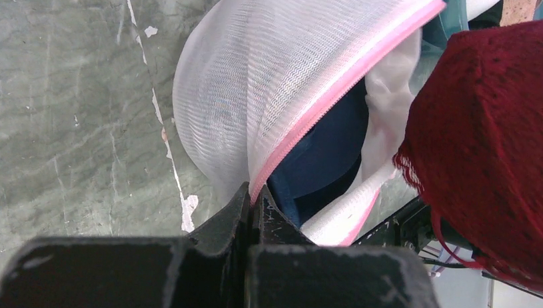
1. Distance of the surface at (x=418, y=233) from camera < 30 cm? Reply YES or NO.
NO
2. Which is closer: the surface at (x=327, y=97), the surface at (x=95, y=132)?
surface at (x=327, y=97)
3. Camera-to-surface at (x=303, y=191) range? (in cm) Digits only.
21.8
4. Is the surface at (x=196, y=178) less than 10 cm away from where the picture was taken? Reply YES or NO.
NO
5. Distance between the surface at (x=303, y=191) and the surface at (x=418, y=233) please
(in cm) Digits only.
30.2
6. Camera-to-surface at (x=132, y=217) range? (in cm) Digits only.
19.6
